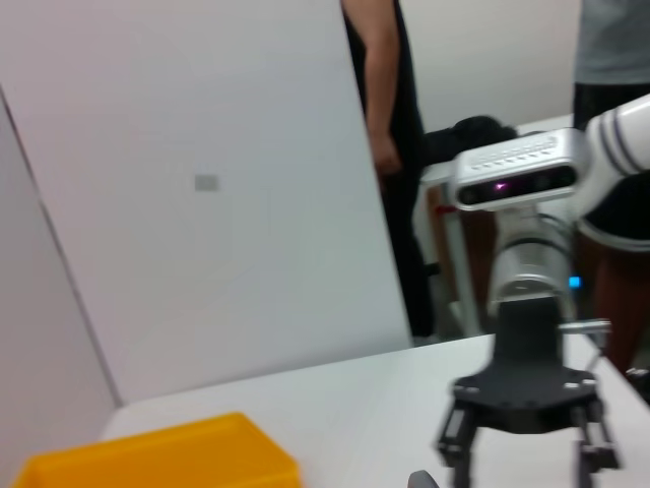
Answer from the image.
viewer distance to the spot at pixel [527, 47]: 101 in
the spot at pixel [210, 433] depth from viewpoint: 20 in
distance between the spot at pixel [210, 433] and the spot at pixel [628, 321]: 45 in
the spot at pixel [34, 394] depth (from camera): 26 in
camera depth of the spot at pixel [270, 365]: 33 in
